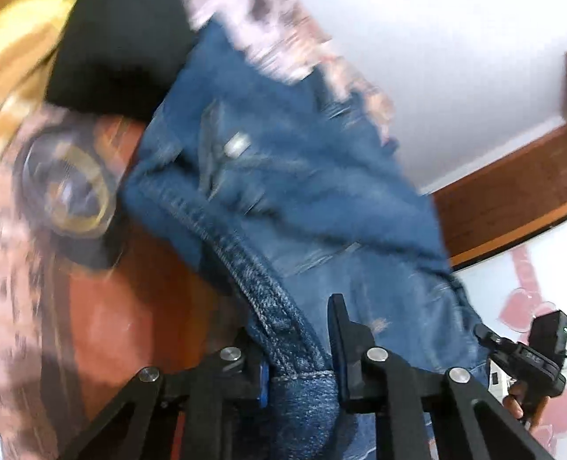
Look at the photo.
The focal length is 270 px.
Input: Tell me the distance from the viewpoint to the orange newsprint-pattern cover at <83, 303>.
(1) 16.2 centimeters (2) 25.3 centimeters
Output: (1) 16.2 centimeters
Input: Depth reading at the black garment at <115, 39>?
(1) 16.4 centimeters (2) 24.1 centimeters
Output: (1) 16.4 centimeters
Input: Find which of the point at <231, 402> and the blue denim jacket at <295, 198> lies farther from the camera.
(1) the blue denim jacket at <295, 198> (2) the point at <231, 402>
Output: (1) the blue denim jacket at <295, 198>
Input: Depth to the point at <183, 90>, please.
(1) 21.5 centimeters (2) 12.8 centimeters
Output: (1) 21.5 centimeters
